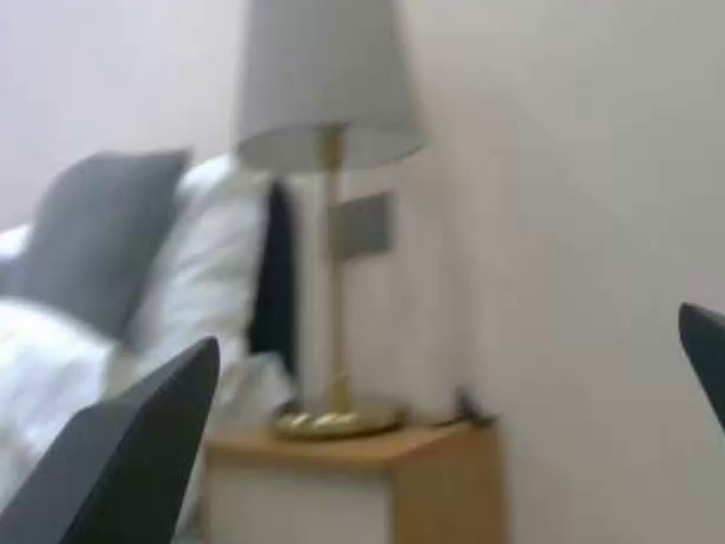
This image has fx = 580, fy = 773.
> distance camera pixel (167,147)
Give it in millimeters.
I'd estimate 1635 mm.
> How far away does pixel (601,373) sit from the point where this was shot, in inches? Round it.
35 in.
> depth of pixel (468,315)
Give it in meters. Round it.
Depth: 1.04 m.
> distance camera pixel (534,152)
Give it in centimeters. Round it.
That's 97 cm.
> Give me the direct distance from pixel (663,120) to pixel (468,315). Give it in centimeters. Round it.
They're about 40 cm apart.
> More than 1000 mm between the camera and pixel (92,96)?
yes
